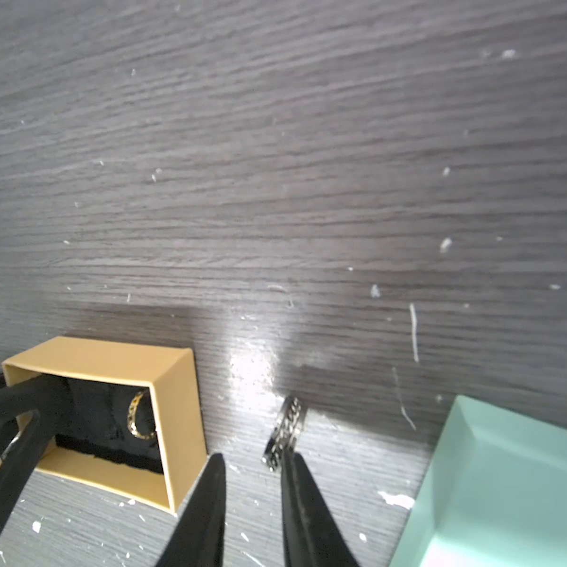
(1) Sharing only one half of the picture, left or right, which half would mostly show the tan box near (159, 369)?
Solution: left
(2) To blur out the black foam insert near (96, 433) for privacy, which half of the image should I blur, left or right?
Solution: left
